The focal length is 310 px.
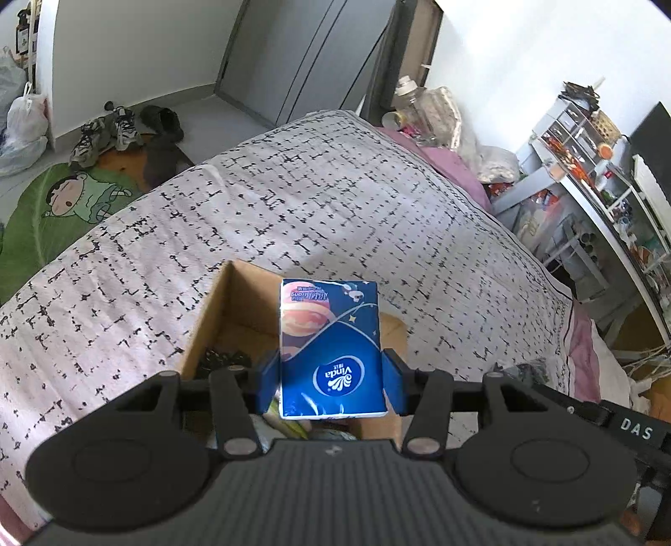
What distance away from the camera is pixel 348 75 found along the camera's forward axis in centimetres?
105.1

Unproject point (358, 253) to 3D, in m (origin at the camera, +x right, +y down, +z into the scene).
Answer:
(0.034, -0.035, 0.405)

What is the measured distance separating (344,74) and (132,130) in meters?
0.843

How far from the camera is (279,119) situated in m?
1.297

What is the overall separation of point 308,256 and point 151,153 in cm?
91.3

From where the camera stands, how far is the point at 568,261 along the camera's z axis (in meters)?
1.029

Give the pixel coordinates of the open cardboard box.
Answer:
(235, 303)

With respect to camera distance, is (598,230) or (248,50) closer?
(598,230)

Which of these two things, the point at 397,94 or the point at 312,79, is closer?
the point at 397,94

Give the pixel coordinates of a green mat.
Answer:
(63, 206)

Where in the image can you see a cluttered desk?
[595,185]

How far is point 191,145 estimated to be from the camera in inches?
41.43

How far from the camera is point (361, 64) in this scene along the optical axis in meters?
1.000

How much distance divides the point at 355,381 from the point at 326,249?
0.267 meters

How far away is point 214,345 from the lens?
25.3 centimetres

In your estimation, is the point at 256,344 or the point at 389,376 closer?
the point at 389,376

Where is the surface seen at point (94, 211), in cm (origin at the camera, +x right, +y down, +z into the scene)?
(-71.8, -20.7, 72.7)

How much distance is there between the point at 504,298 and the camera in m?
0.484

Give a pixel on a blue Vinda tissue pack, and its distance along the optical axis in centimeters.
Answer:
[331,348], 13.5 centimeters

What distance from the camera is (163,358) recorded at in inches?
9.51

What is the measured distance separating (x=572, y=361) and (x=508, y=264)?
0.267m
